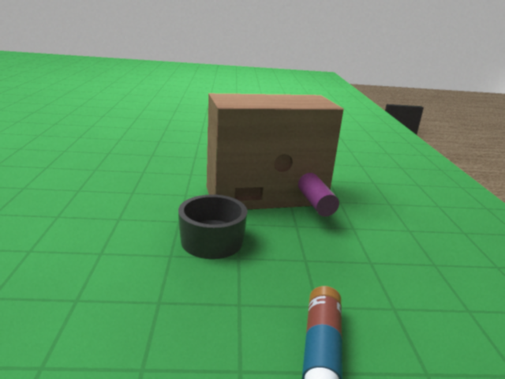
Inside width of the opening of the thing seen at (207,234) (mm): 37
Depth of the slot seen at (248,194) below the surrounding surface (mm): 7
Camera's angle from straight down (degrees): 65
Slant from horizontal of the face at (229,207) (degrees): 88
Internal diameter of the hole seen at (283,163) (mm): 14
